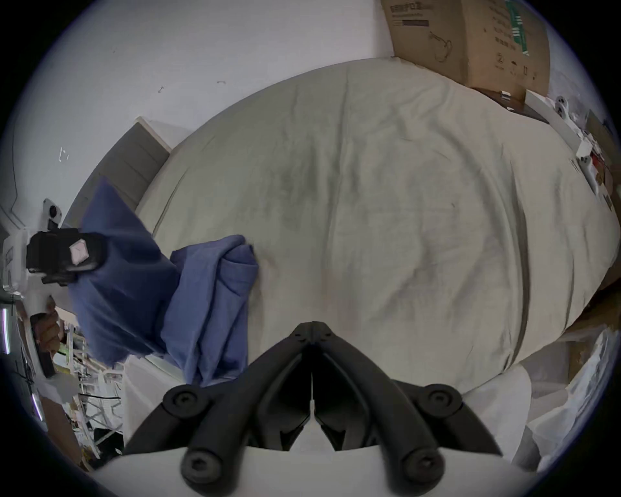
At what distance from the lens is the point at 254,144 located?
0.359 m

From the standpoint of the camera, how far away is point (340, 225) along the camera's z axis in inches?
7.55

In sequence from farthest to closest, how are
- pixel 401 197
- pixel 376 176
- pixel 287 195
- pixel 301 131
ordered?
pixel 301 131 → pixel 287 195 → pixel 376 176 → pixel 401 197

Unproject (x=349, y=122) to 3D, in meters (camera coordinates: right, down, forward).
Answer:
(0.070, -0.229, 0.278)

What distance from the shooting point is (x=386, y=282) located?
0.496ft

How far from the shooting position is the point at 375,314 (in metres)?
0.143

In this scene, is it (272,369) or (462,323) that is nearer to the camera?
(272,369)

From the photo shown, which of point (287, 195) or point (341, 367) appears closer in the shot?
point (341, 367)

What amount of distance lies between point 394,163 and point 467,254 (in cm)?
14.2

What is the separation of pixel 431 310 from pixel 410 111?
33.9cm

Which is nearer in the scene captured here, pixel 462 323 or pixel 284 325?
pixel 462 323

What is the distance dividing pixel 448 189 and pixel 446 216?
41 mm

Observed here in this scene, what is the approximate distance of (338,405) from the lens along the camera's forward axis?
0.061 metres

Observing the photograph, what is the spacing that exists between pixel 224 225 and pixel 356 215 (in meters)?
0.196

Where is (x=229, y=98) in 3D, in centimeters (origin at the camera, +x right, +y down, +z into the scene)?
(-45.7, -84.8, 74.5)

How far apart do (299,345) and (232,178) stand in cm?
33.4

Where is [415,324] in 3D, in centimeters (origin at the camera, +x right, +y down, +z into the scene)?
(8.6, 6.2, 12.7)

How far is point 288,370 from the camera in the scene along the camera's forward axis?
0.207 feet

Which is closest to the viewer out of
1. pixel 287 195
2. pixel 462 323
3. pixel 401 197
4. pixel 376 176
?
pixel 462 323

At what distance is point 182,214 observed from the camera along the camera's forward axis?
34.3cm

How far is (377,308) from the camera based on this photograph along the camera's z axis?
0.145 meters

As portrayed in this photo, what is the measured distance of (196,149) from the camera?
0.561 meters

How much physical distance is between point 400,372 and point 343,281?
96 millimetres
